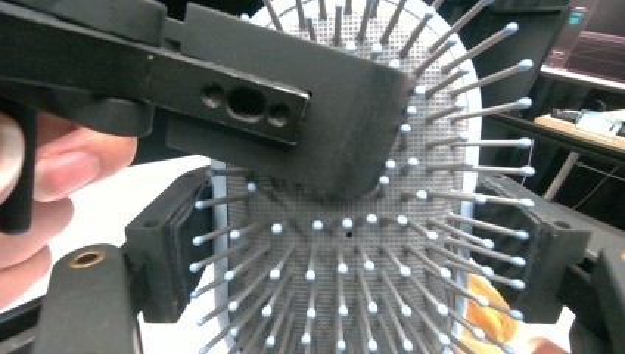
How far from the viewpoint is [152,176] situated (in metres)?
0.394

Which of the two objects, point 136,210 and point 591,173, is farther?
point 591,173

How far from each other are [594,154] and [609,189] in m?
0.673

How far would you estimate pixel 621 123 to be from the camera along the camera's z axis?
931mm

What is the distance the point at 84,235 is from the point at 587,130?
4.135ft

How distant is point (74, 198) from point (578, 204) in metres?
1.706

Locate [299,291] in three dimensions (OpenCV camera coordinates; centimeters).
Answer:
(-0.2, 2.9, 8.0)

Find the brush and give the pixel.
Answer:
(369,294)

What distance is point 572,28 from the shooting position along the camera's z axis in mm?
1171

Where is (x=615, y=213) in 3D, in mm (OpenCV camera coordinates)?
(1230, 144, 1265)

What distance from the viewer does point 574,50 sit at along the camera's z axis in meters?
1.190

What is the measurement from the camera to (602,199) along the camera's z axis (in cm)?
127.8

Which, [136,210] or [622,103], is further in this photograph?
[622,103]

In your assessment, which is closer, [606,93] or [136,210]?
[136,210]

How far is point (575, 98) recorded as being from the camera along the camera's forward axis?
1.457m

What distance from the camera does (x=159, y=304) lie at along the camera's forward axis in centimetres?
7.0

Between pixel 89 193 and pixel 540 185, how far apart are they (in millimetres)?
1614

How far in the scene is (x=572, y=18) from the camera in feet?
3.810
